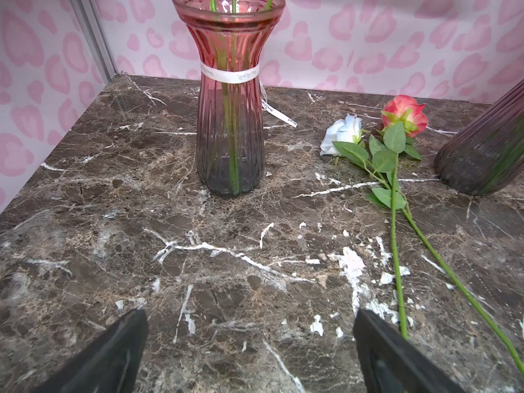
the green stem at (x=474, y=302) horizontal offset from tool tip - 26.1 centimetres right
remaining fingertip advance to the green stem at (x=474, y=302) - 11.3 centimetres
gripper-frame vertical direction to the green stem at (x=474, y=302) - down
